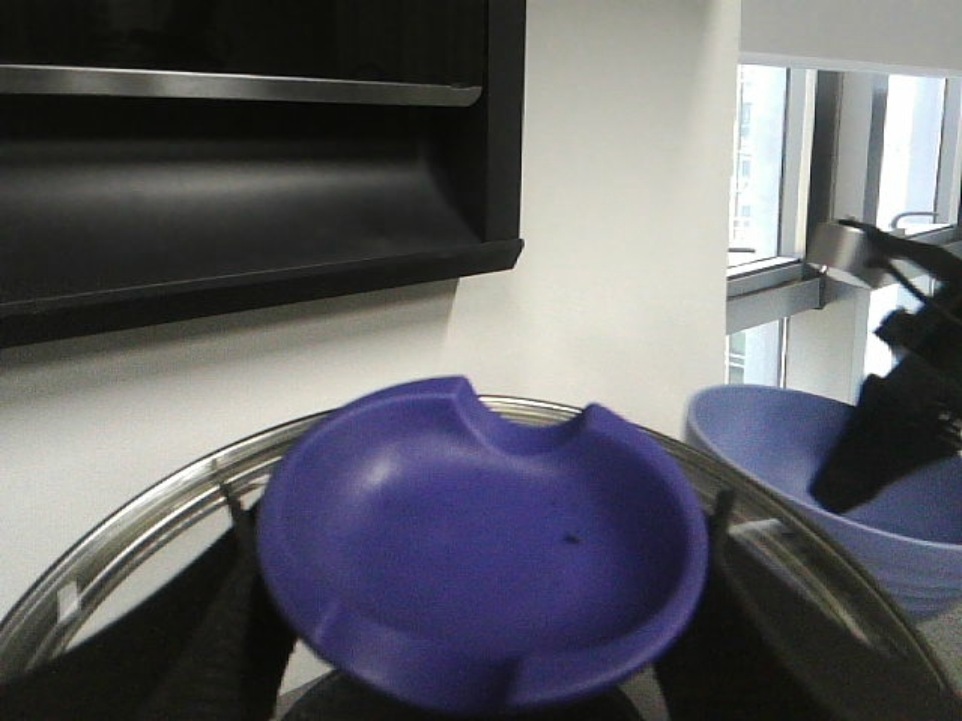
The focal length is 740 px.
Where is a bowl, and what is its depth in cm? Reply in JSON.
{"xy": [478, 562], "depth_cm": 10.8}
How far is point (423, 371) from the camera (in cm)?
59.3
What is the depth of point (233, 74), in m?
0.40
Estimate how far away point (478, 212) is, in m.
0.52
